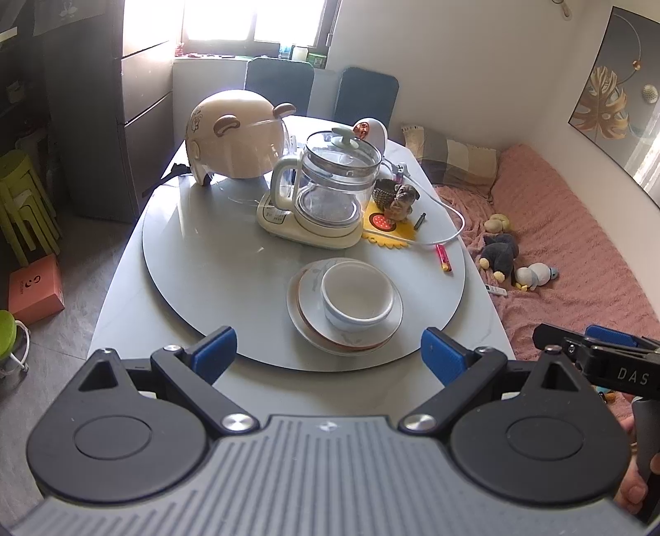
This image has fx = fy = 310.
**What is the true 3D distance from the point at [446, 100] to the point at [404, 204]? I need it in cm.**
144.6 centimetres

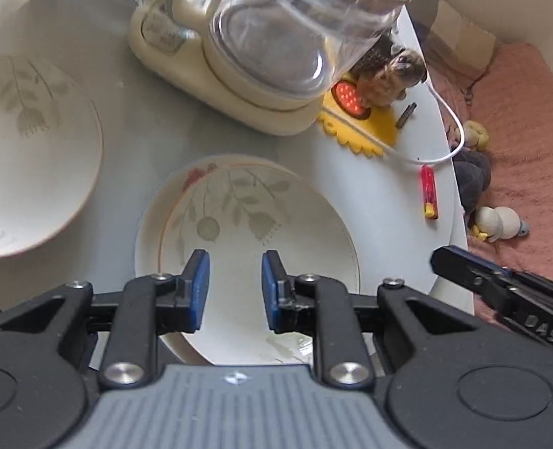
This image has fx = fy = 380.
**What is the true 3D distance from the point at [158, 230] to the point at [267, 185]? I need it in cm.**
11.6 centimetres

